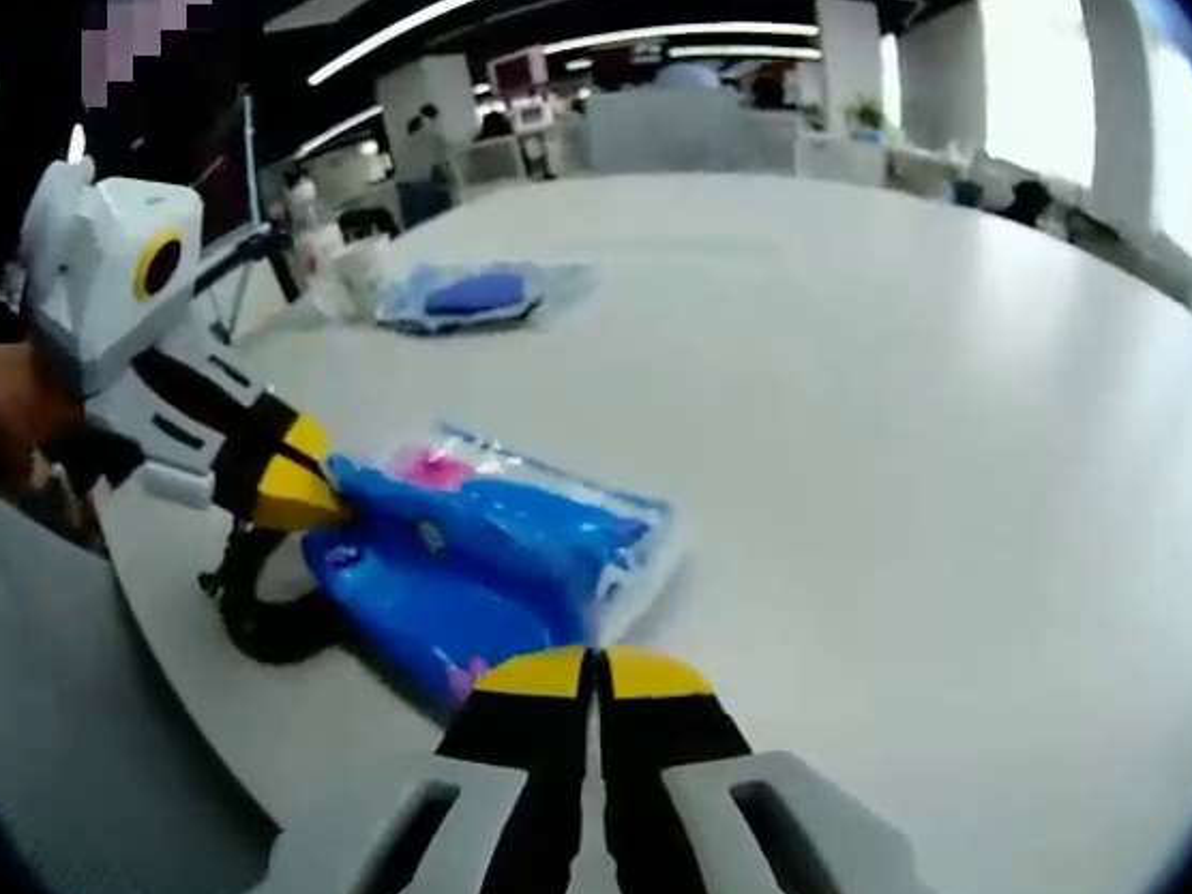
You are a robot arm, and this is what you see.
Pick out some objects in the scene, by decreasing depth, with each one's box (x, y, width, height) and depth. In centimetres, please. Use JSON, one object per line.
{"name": "gray chair", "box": [448, 135, 79, 60], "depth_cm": 245.7}
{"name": "green potted plant", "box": [847, 94, 38, 47], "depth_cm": 210.3}
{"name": "clear plastic bottle", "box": [289, 178, 56, 139], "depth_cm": 42.7}
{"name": "blue cloth", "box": [424, 272, 106, 43], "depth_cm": 40.9}

